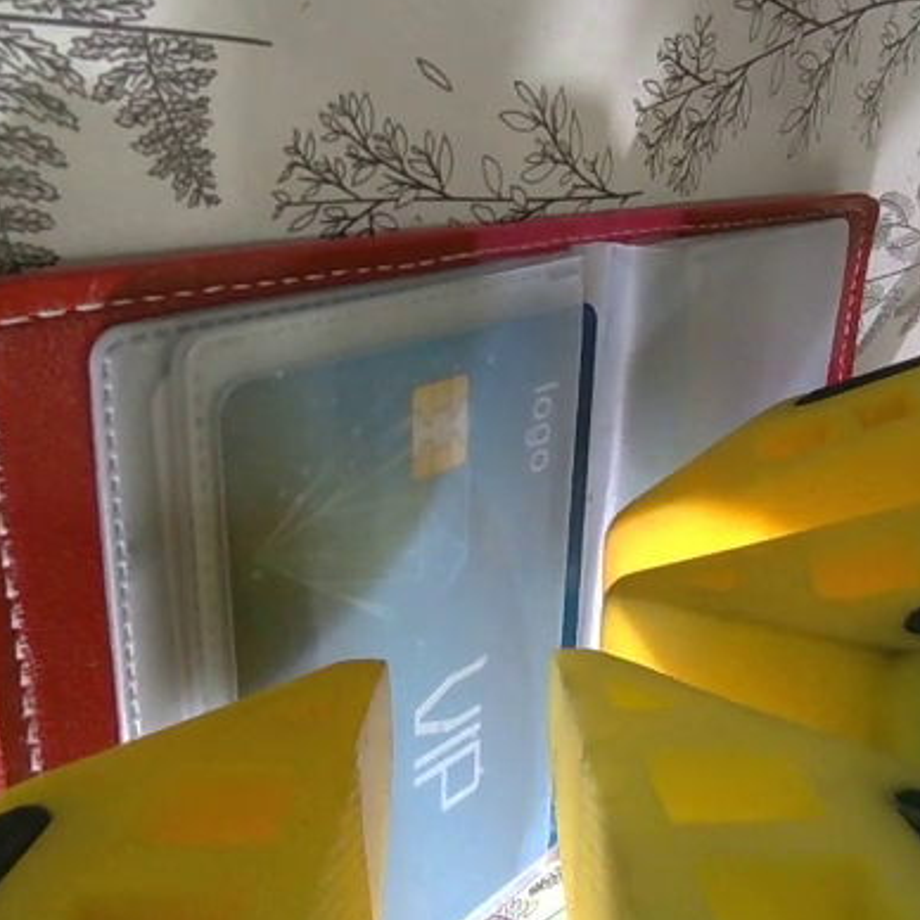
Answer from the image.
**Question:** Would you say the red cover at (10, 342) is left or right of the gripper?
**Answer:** left

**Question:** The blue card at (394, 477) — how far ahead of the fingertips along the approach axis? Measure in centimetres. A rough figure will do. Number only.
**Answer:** 2

